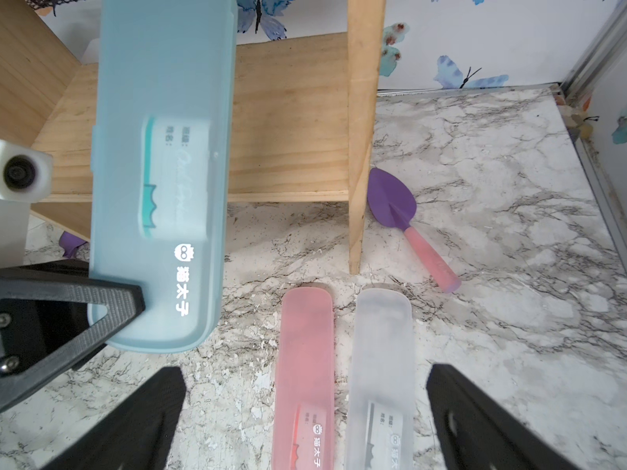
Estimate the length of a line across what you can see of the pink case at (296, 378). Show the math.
Real span ≈ 7.6 cm
Opposite edges: (276, 378), (333, 379)
Span in the image = √((333 − 276)² + (379 − 378)²) = 57 px
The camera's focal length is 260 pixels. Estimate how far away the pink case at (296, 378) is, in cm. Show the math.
Depth = focal length × real span / span in the image = 260 × 7.6 / 57 = 34.7 cm
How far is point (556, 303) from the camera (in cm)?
34.4
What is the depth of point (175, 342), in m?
0.142
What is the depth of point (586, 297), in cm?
34.1
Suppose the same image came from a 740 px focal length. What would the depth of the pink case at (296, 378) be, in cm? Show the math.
Depth = focal length × real span / span in the image = 740 × 7.6 / 57 = 98.7 cm
